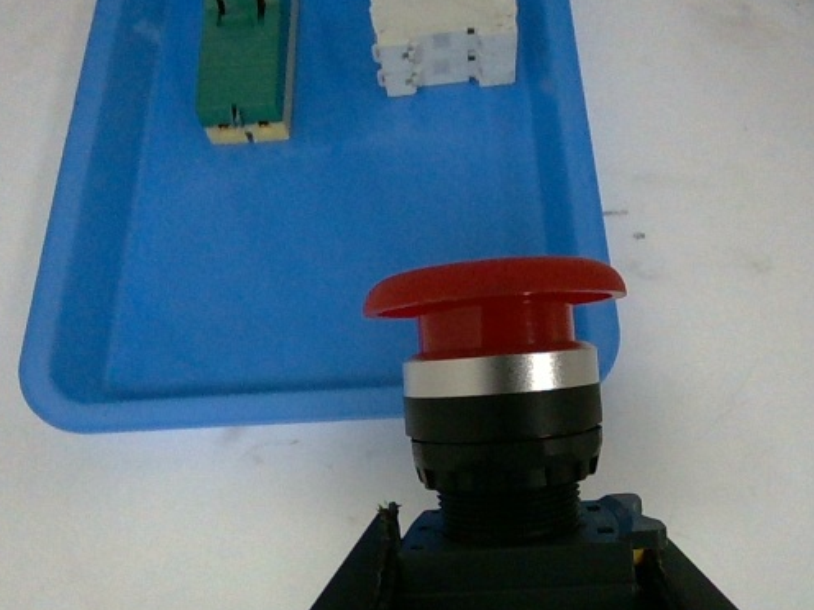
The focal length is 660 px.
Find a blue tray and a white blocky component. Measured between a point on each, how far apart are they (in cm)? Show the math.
Blue tray: pixel (209, 273), depth ≈ 34.0 cm
White blocky component: pixel (445, 27), depth ≈ 34.6 cm
Gap in the image plane ≈ 18.0 cm
Depth gap = 34.6 − 34.0 = 0.6 cm
Straight-line distance = √(gap in the image plane² + depth gap²) = √(18.0² + 0.6²) = 18.0 cm
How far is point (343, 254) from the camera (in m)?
0.340
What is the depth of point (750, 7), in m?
0.392
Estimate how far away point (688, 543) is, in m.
0.282
